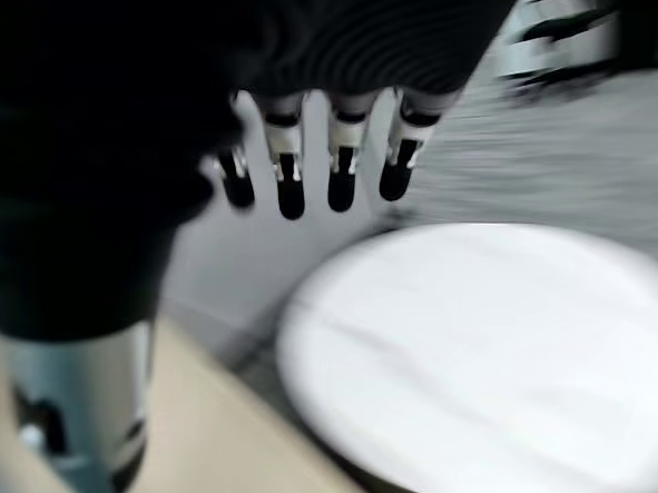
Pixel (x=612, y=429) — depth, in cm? Roughly 21.5 cm from the viewpoint.
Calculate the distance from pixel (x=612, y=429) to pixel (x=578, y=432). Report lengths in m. roughly 0.020 m
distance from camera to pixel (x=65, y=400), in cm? I'd estimate 7.7 cm.
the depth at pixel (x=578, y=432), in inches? It's about 8.6 in away.
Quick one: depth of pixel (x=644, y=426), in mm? Pixel (x=644, y=426) sits about 212 mm away.
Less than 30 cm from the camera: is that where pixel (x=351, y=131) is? Yes.
